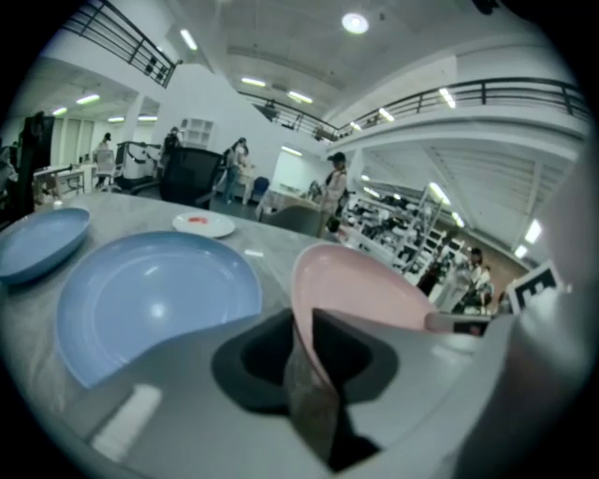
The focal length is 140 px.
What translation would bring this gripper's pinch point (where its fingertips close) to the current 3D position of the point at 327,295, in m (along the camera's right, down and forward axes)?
(0.020, 0.003, 0.027)

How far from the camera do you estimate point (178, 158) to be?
2.745 feet

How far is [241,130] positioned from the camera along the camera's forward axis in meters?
2.830

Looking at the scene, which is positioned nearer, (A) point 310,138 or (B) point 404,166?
(B) point 404,166

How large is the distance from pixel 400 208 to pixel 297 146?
14.367ft

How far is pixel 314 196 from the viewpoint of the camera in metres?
2.098

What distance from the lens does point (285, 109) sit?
13.778ft

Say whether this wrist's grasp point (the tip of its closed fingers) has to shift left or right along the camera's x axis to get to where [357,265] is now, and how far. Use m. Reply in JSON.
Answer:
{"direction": "right", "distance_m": 0.065}

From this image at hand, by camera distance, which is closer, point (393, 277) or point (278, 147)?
point (393, 277)

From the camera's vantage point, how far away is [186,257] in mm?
192

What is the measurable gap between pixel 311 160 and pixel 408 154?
419.0 centimetres

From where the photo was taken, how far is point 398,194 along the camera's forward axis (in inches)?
100.00

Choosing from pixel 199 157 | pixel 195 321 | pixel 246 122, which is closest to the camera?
pixel 195 321

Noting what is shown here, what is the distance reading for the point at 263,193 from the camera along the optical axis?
3643 millimetres

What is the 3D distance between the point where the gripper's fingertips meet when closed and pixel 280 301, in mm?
103

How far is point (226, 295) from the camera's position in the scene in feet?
0.555

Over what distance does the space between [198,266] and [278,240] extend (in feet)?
0.725

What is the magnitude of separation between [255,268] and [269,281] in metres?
0.036

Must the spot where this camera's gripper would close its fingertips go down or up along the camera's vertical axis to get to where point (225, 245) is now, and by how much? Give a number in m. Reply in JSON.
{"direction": "up", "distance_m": 0.045}

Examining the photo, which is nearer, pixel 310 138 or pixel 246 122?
pixel 246 122

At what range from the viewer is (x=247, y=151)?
10.074 ft

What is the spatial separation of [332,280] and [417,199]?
2995 mm

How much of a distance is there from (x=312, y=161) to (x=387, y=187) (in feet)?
13.495

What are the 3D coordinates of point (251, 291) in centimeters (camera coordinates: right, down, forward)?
(-6.3, 6.7, 17.2)

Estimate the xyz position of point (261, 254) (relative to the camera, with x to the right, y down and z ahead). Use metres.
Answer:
(-0.083, 0.030, 0.298)

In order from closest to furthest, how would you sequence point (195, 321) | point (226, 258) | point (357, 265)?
point (195, 321) < point (357, 265) < point (226, 258)

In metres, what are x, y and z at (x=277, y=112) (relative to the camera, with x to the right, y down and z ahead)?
(-0.830, -4.717, 4.113)
